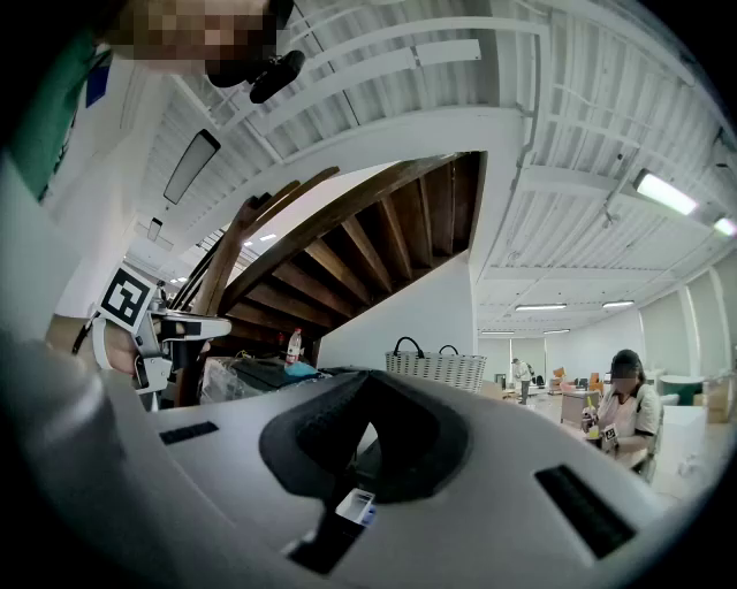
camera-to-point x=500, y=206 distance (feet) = 3.7
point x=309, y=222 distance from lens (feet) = 3.3
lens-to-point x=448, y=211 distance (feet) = 4.4
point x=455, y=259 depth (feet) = 6.5
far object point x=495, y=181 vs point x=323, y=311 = point x=323, y=311
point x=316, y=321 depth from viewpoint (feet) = 6.0
